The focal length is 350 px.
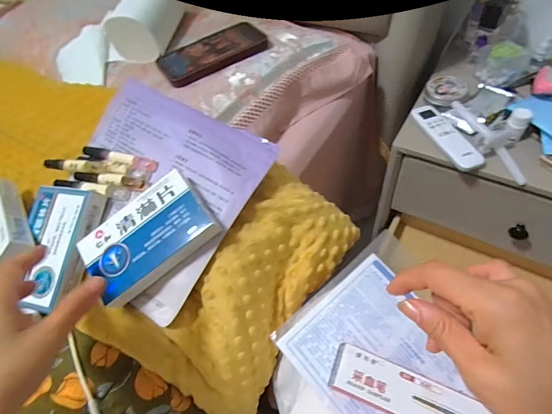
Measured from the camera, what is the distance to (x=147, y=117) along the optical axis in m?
0.43

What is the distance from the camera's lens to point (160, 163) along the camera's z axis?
42.1 centimetres

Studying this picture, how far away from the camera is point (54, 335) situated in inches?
9.78

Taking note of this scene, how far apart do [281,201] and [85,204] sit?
22.3 cm

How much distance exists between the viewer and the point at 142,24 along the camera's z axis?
51.7cm

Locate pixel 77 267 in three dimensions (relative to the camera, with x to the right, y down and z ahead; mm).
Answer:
(-218, 67, 385)

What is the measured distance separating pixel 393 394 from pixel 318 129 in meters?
0.40

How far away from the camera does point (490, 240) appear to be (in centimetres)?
88.8

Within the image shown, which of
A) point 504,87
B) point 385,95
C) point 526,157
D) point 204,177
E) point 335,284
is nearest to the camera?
point 335,284

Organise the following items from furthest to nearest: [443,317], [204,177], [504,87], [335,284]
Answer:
1. [504,87]
2. [204,177]
3. [335,284]
4. [443,317]

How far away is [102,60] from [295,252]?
47.4 cm

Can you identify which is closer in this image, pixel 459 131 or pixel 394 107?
pixel 459 131

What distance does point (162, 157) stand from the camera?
0.42 meters

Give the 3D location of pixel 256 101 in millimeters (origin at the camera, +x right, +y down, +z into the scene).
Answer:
(-29, -154, 510)

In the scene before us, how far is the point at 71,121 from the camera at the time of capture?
475mm

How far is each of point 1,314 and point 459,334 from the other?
293 millimetres

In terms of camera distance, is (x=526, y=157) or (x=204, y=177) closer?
(x=204, y=177)

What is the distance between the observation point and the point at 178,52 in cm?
53.8

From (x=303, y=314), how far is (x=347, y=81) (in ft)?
1.34

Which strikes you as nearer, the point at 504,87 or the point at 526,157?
the point at 526,157

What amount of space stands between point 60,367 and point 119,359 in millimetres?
63

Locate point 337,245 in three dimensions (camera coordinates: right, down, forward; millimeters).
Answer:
(78, 49, 444)

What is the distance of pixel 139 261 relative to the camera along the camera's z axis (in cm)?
35.7
